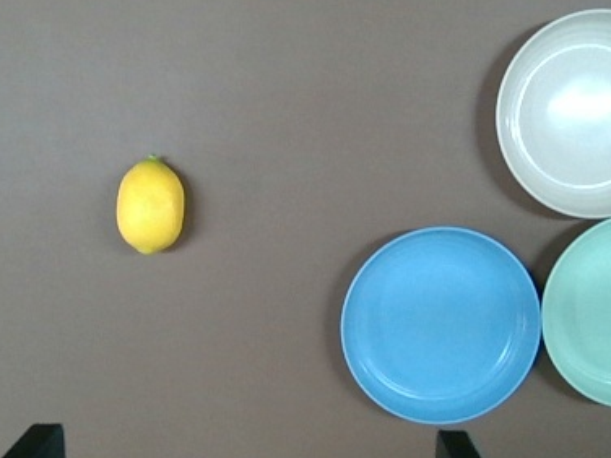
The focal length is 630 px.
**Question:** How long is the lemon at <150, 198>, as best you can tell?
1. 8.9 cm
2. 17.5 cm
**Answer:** 1

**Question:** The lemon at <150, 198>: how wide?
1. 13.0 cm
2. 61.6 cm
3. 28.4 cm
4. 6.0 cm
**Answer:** 4

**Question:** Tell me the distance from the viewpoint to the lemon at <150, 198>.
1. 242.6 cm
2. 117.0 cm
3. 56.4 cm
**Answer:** 3

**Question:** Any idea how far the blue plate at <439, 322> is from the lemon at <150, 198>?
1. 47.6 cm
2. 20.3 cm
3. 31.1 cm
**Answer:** 3

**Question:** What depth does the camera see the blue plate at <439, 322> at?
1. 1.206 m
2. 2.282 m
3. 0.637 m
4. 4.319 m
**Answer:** 3

